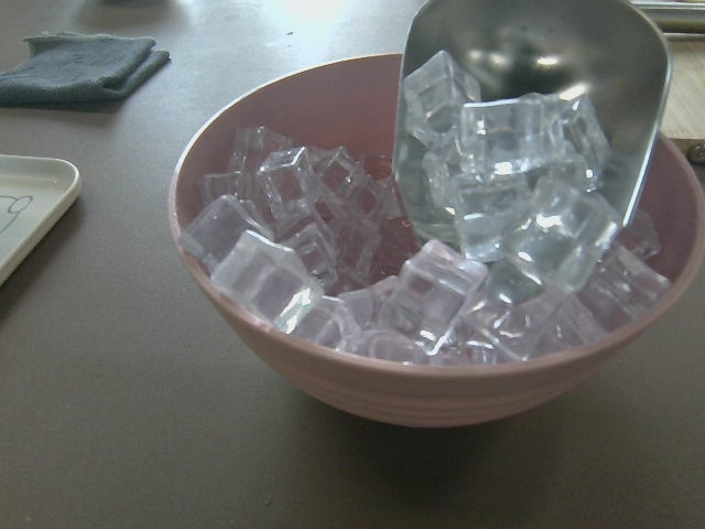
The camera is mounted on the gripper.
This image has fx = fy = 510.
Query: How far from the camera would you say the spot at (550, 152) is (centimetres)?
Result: 18.0 centimetres
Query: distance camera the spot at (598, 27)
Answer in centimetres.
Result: 20.3 centimetres
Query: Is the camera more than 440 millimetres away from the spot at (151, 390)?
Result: No
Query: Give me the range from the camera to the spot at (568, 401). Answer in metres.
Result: 0.233 metres
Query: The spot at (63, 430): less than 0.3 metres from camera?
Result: Yes
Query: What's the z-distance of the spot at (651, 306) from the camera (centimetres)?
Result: 14.6 centimetres
